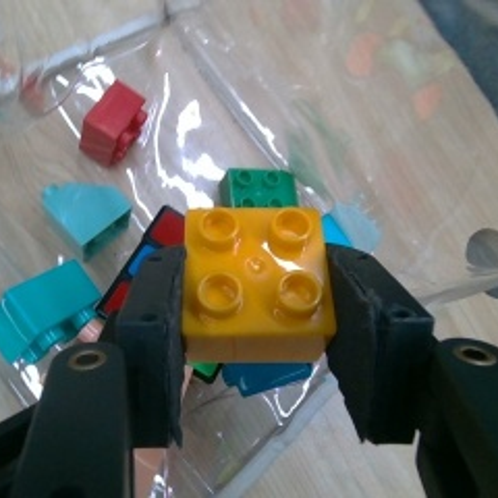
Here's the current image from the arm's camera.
<question>right or left: where does the yellow brick at (254, 283) have to go to get to the red brick at (113, 123)?</question>
<answer>left</answer>
<question>To place the yellow brick at (254, 283) at the red brick at (113, 123), would a person move it down or up in the picture?</question>
<answer>up</answer>
<question>Tell me whether the yellow brick at (254, 283) has to head closer to the camera or farther from the camera to reach the red brick at (113, 123).</question>
<answer>farther</answer>
<question>Does the red brick at (113, 123) exceed the width that fits between gripper fingers opened to 0.01 metres? Reply YES or NO.</question>
<answer>YES</answer>
